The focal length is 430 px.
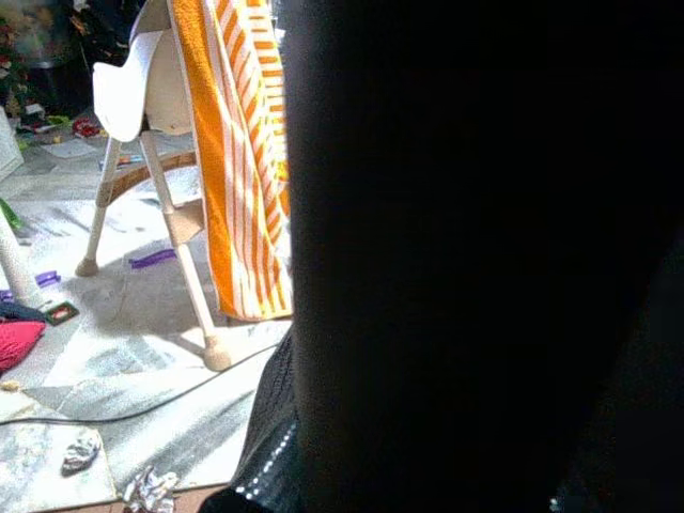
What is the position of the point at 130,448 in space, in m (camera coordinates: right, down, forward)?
(-0.442, 0.413, 0.898)

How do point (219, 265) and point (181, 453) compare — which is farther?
point (219, 265)

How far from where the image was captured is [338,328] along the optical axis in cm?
6.7

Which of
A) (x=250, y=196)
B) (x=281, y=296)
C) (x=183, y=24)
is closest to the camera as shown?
(x=183, y=24)

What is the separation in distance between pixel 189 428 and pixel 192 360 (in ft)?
0.65

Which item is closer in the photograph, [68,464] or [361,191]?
[361,191]

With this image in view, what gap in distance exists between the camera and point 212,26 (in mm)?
862

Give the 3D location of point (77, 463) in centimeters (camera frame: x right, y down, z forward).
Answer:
(-52.6, 42.3, 85.5)

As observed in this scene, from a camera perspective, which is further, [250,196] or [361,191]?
[250,196]

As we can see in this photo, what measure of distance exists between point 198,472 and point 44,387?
0.46 meters

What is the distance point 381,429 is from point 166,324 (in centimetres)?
125.4

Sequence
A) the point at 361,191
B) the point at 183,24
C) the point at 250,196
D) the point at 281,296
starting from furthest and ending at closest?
1. the point at 281,296
2. the point at 250,196
3. the point at 183,24
4. the point at 361,191

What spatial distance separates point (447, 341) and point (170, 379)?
1.11 m

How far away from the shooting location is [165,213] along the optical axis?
1021 mm

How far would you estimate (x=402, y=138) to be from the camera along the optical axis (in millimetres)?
56

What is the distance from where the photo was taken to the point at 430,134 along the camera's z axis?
0.06 metres

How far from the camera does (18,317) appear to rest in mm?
1163

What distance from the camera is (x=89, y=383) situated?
1029mm

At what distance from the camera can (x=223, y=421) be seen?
3.141 ft

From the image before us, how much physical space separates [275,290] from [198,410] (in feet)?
1.26

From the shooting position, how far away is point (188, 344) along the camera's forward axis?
1.15 metres

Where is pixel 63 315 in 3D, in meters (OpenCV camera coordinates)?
(-0.791, 0.185, 1.220)

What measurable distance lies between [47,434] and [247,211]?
648 mm
